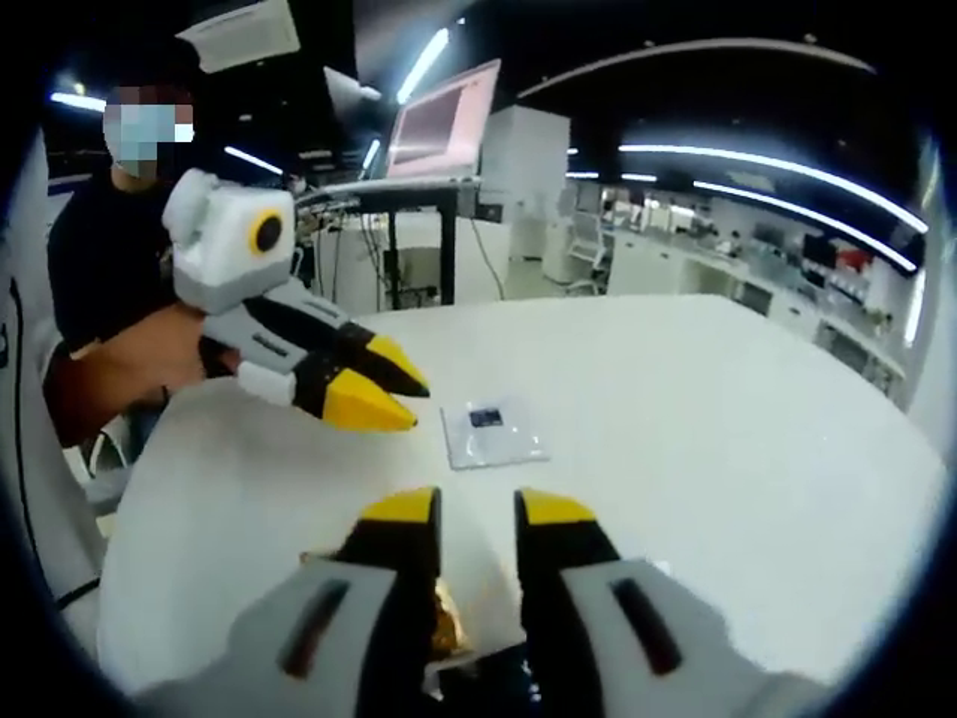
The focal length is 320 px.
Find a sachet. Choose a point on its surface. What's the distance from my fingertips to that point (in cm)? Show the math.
Where the fingertips would meet: at (503, 485), depth ≈ 12.8 cm
Sachet: at (492, 431), depth ≈ 21.0 cm
Forward = object depth - fingertip depth = 21.0 - 12.8 = 8.2 cm
Right of the fingertips ≈ -0.1 cm
Down from the fingertips ≈ -0.4 cm
Total distance = √(forward² + right² + down²) = √(8.2² + (-0.1)² + (-0.4)²) = 8.2 cm
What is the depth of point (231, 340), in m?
0.13
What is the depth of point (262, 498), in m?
0.14
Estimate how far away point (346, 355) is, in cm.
18.5
